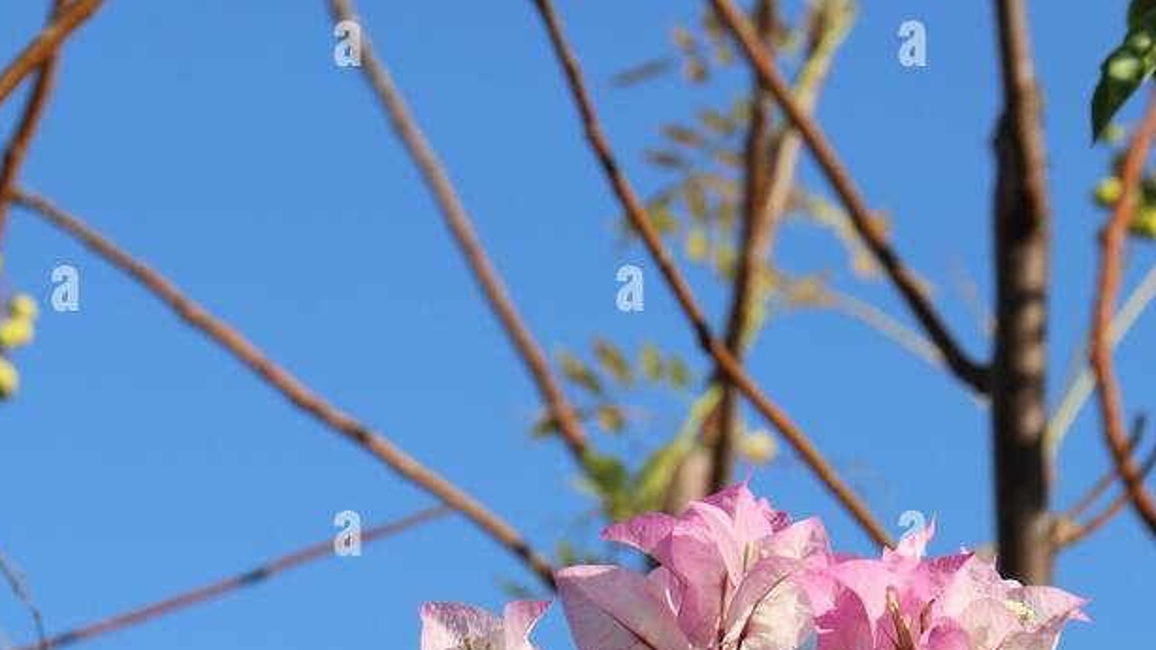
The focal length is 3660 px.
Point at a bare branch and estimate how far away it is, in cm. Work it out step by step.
Position in the image: (289, 383)
Edges: (14, 187), (552, 573)
Span in pixels = sqrt((552 - 14)^2 + (573 - 187)^2) = 662 px
Actual span ≈ 30.8 cm
Distance = focal length * actual span / span in pixels = 3660 * 30.8 / 662 = 170.3 cm
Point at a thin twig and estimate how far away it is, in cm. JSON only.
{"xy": [132, 618], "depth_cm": 168.8}
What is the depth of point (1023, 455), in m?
1.590
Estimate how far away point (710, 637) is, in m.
0.962
